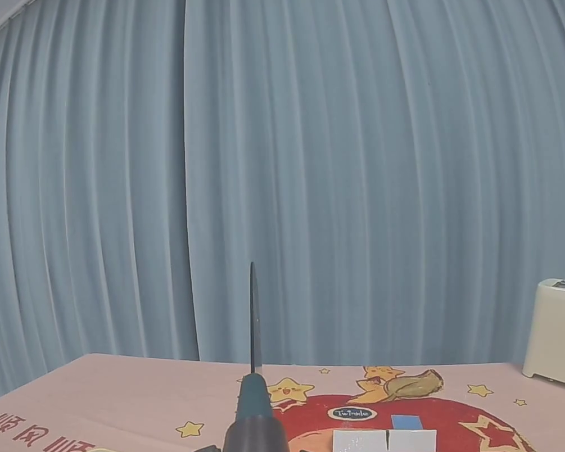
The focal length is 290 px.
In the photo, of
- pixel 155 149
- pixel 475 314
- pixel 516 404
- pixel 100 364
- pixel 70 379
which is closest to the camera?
pixel 516 404

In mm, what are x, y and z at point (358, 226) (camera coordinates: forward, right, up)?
(993, 256, 4)

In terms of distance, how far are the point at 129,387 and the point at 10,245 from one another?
1569mm

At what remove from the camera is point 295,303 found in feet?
3.373

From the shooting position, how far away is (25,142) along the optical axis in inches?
51.03

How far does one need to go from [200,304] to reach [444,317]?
88.6cm

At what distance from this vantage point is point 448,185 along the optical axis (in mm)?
956

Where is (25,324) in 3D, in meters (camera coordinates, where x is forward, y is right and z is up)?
(1.271, -1.515, -0.482)

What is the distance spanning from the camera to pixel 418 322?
36.38 inches

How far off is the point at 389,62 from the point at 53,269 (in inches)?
68.41

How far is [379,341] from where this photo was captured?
0.948m

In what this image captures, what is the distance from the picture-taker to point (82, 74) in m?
1.237

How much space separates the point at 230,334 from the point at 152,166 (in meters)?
0.733

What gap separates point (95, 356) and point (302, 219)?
754 mm

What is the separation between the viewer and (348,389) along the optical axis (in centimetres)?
40.2

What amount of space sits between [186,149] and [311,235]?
0.550 metres

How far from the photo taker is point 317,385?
1.392 ft

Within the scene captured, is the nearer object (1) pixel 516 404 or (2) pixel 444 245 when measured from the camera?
(1) pixel 516 404

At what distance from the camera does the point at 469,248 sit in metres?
0.920

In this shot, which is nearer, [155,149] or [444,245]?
[444,245]

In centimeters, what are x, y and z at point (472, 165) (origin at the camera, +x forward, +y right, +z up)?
(91.7, 63.4, 23.3)

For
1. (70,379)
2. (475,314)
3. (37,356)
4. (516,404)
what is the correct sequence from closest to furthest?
(516,404), (70,379), (475,314), (37,356)

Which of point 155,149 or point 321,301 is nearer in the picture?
point 321,301
